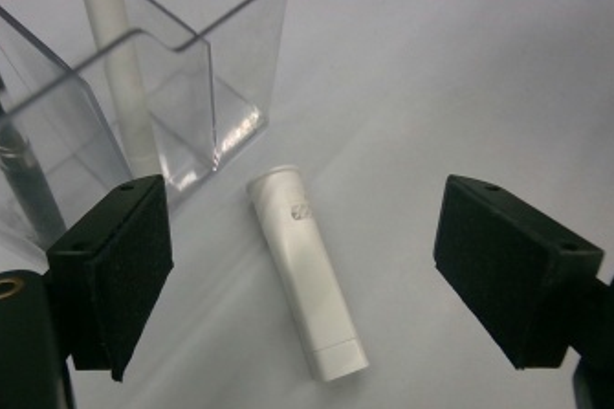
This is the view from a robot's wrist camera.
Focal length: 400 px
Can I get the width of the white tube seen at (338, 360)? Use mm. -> 20 mm
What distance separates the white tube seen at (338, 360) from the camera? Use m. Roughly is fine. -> 0.15 m
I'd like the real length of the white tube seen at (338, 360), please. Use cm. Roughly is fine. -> 9 cm
